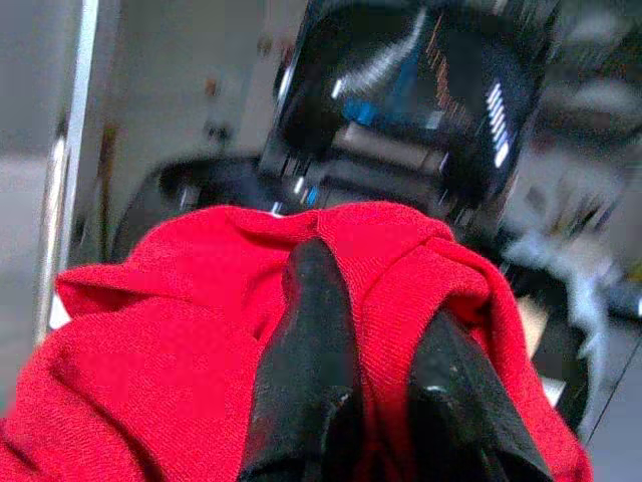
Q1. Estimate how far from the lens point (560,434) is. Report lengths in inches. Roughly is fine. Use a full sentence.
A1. Measured from the camera, point (560,434) is 3 inches away.

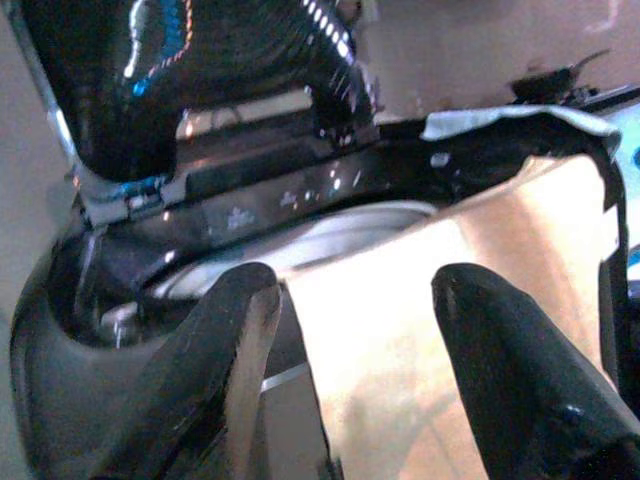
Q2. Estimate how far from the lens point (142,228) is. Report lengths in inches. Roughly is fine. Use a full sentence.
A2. Measured from the camera, point (142,228) is 19 inches away.

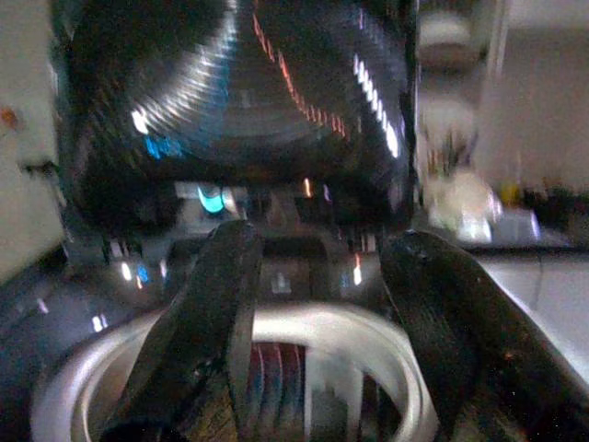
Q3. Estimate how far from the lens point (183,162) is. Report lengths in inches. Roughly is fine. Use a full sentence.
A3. Measured from the camera, point (183,162) is 19 inches away.

